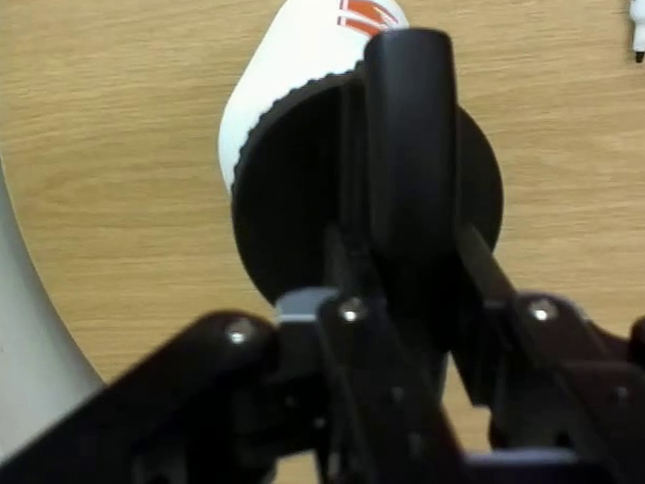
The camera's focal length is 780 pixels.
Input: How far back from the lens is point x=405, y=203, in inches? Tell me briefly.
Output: The z-distance from the camera to point x=405, y=203 is 6.0 inches.
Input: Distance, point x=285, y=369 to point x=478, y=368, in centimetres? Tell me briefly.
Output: Straight-line distance, point x=285, y=369 to point x=478, y=368: 3.9 centimetres.
